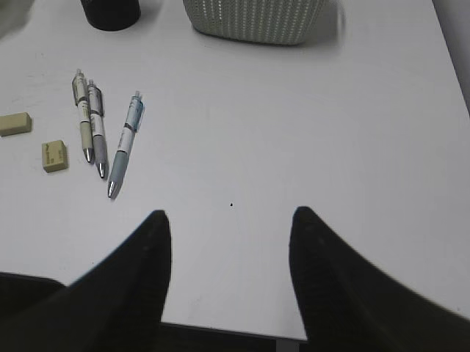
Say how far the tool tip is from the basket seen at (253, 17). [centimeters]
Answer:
~39.3 cm
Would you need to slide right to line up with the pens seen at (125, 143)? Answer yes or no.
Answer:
no
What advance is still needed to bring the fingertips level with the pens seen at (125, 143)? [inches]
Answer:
~10.4 in
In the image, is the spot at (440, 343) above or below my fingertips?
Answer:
below
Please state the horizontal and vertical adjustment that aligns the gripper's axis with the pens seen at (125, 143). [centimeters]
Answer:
11.0 cm left, 6.8 cm down
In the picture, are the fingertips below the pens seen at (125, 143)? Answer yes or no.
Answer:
yes
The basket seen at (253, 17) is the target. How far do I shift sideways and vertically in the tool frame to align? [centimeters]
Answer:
3.3 cm right, 5.1 cm up
